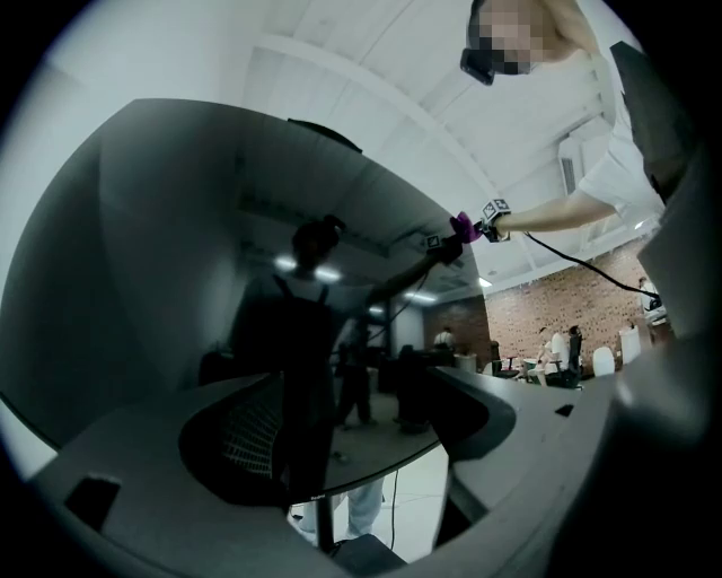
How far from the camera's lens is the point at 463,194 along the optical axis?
1771 millimetres

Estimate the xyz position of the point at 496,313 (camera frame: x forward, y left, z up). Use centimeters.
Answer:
(369.3, -350.7, -61.9)

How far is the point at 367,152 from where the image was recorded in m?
1.381

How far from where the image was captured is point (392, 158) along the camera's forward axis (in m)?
1.427

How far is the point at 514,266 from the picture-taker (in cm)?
306.7

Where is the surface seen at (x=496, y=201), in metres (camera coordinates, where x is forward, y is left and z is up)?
(0.470, -0.483, 0.312)

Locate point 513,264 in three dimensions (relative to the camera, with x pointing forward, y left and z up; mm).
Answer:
(2978, -3351, 538)

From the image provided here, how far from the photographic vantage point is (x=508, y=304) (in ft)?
11.511

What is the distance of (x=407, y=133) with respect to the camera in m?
1.176

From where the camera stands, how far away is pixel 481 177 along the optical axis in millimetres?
1458

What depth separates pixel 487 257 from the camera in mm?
2825

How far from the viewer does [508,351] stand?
3176 millimetres
